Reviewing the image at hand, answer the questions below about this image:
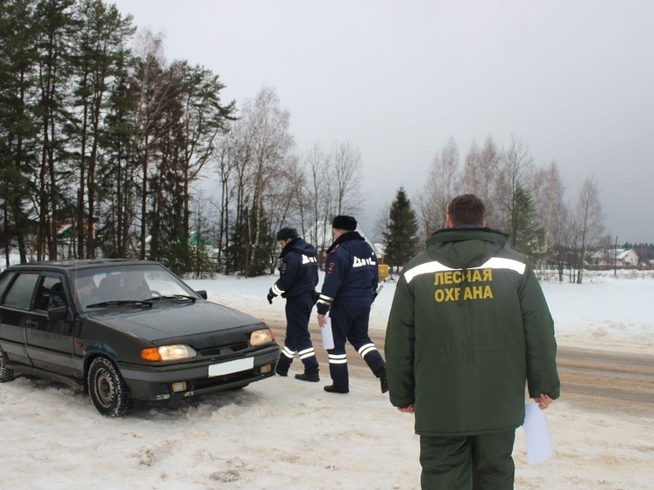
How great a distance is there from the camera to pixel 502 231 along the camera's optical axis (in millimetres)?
2832

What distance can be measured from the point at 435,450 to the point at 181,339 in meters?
3.13

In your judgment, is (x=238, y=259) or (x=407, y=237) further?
(x=407, y=237)

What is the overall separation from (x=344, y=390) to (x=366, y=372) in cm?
132

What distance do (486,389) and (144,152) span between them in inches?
1292

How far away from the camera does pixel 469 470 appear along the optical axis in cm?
269

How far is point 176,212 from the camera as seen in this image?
3800cm

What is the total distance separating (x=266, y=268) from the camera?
39125 millimetres

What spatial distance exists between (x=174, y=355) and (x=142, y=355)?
27 cm

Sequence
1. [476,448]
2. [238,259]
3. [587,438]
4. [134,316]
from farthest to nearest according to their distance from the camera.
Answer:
[238,259] > [134,316] > [587,438] > [476,448]

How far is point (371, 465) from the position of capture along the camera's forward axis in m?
4.17

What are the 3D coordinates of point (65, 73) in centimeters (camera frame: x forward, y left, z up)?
(2878, 1352, 887)

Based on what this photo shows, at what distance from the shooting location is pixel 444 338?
2.65 metres

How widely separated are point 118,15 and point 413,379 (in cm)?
3231

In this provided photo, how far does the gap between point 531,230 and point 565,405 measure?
1504 inches

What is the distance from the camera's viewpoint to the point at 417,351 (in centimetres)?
273

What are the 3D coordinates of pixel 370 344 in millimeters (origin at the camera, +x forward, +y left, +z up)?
(6277, -489, -1126)

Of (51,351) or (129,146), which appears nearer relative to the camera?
(51,351)

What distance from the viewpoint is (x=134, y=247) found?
34562 millimetres

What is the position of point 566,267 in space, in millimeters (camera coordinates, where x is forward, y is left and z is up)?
(52375, -22536, -2142)

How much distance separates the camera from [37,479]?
3.88 m

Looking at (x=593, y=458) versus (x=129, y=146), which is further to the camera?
(x=129, y=146)

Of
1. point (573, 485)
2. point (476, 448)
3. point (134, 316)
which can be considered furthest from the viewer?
point (134, 316)
